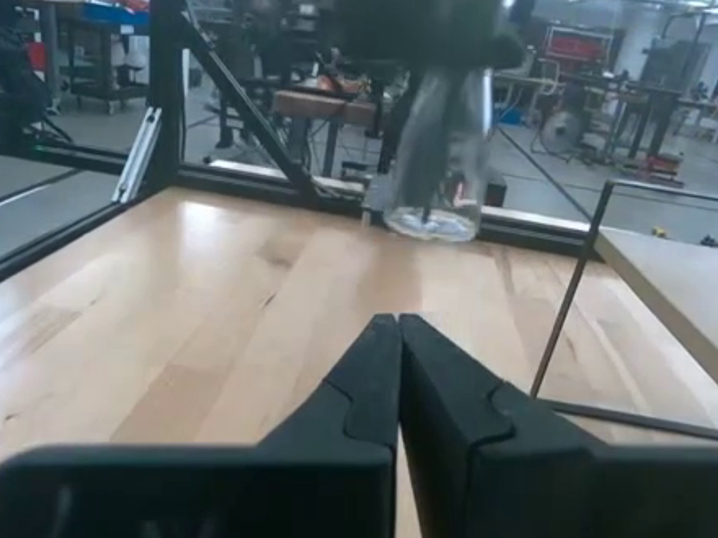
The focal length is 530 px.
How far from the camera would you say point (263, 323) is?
0.459 meters

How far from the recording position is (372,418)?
6.7 cm

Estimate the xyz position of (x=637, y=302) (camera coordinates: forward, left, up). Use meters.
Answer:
(0.618, -0.321, -0.038)

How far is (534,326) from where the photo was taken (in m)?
0.526

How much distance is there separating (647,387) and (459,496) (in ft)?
1.517

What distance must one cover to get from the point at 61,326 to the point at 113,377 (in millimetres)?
83

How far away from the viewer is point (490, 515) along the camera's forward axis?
0.191 ft

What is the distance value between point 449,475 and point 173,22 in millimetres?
749

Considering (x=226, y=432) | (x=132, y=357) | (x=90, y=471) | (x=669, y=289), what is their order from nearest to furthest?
(x=90, y=471), (x=669, y=289), (x=226, y=432), (x=132, y=357)

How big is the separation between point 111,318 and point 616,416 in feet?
1.343

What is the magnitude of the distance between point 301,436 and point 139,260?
0.520 meters

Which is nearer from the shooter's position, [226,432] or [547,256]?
[226,432]

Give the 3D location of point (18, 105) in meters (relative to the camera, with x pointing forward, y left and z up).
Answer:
(0.758, 0.505, 0.244)

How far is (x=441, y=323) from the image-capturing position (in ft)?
1.657

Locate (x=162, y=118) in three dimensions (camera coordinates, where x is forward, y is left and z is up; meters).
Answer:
(0.723, 0.275, 0.211)

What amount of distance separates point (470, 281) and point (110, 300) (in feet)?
1.233

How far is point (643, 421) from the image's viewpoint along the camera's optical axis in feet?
1.347

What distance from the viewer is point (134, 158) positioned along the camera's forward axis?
0.700 meters

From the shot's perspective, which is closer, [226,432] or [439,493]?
[439,493]

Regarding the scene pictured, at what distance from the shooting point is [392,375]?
8.0 cm

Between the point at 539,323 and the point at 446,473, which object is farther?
the point at 539,323

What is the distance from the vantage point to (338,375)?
7.9cm

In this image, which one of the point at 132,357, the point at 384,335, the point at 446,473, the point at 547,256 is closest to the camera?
the point at 446,473
